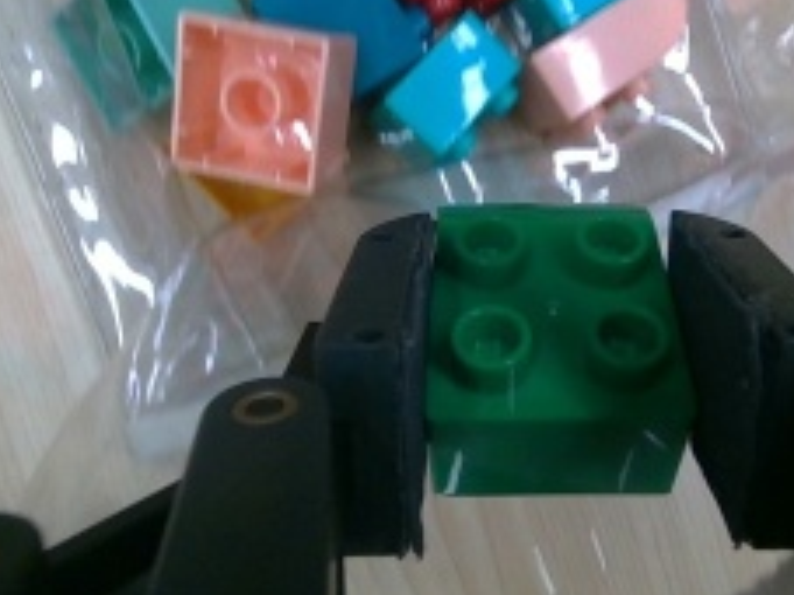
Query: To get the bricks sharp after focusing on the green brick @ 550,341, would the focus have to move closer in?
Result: no
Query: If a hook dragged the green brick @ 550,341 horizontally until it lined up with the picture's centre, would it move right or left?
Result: left
